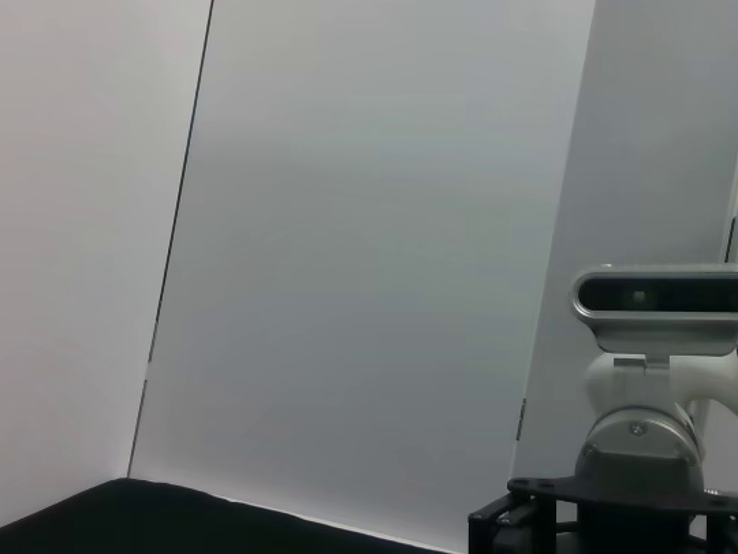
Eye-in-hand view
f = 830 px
The spot at pixel (66, 379) appears at a camera distance of 72.6 centimetres.
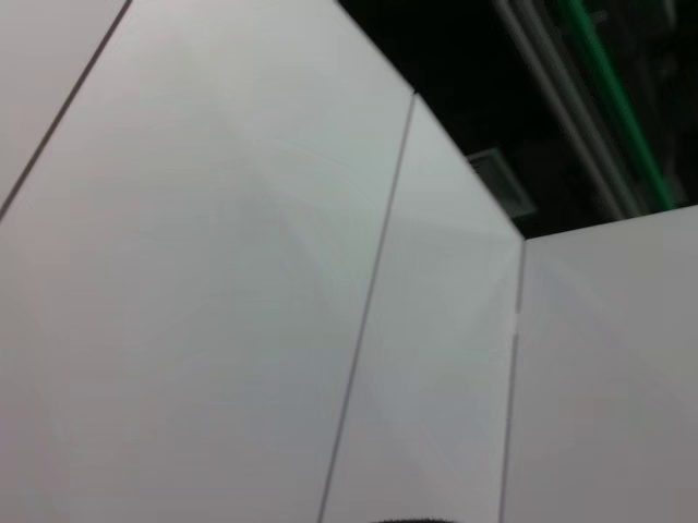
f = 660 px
The spot at pixel (68, 430) appears at a camera distance of 52.1 centimetres.
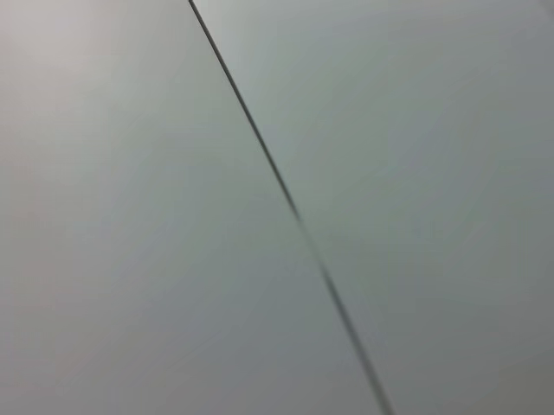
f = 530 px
The spot at pixel (230, 271) appears at a camera distance of 56.1 centimetres.
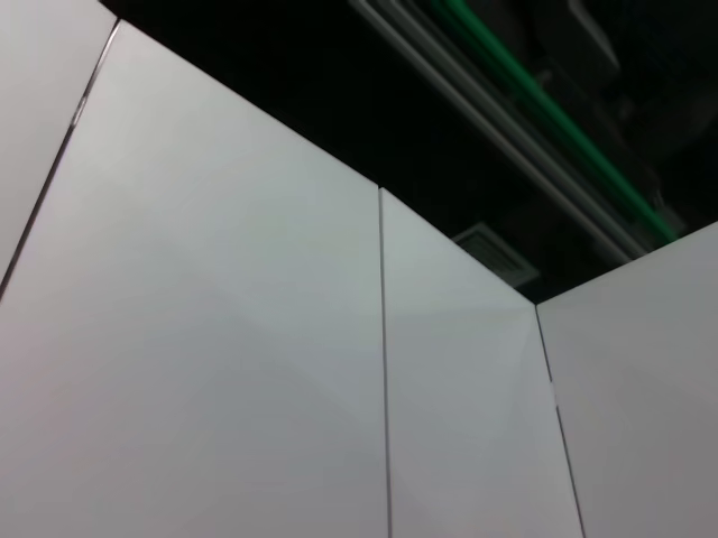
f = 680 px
The spot at pixel (662, 308) appears at a camera distance of 103.0 centimetres.
